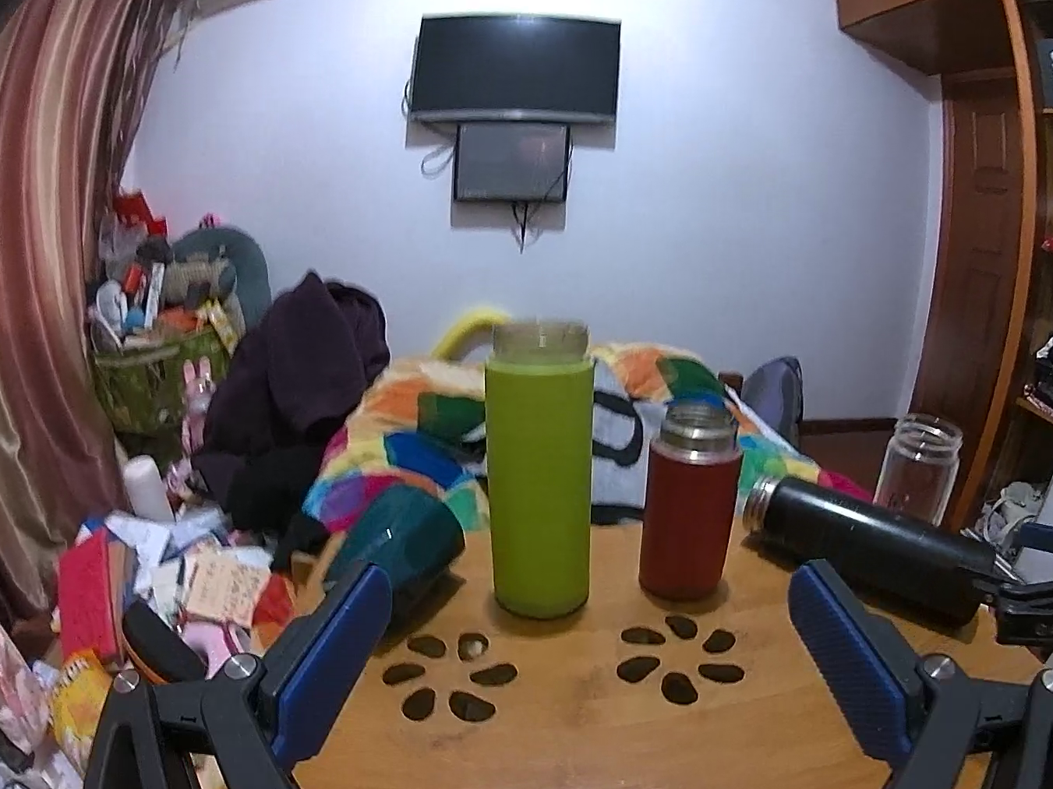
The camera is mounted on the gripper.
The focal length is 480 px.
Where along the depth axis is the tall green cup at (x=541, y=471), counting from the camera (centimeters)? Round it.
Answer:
26 cm
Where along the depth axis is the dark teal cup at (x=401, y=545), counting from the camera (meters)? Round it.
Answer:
0.26 m
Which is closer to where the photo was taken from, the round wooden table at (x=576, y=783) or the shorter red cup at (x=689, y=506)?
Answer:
the round wooden table
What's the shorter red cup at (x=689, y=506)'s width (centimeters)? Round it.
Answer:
6 cm
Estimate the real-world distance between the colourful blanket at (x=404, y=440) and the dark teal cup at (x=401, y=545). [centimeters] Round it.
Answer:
50 cm
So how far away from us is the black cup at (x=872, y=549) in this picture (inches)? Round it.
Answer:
11 in
